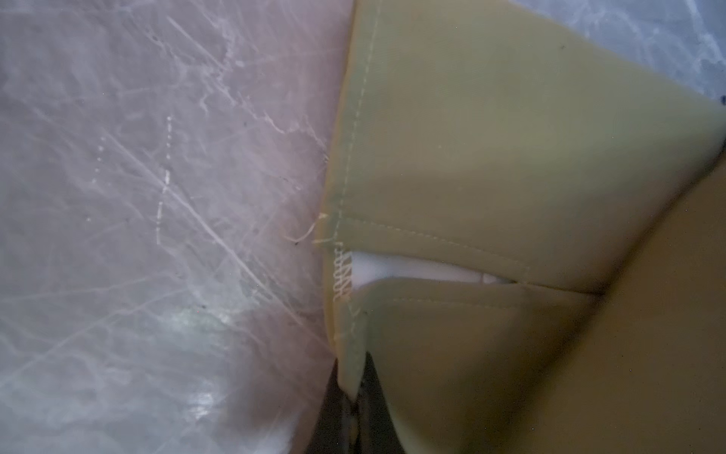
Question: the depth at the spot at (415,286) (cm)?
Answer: 10.0 cm

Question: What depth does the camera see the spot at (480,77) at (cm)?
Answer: 9.9 cm

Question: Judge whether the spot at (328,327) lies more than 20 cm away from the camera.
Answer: no

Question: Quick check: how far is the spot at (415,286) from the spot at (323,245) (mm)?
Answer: 39 mm

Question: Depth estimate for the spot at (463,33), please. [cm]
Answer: 9.8 cm

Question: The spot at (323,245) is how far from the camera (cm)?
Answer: 9.5 cm

